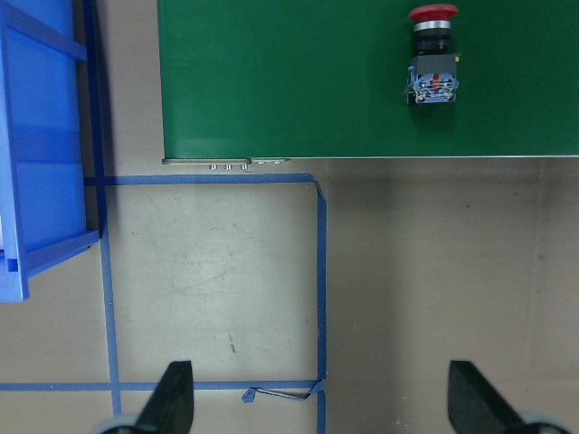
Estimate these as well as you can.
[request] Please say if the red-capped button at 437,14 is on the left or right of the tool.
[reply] right
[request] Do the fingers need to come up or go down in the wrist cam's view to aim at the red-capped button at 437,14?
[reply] up
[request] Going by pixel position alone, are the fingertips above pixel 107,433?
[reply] yes
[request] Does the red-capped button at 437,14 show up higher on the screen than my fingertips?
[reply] yes
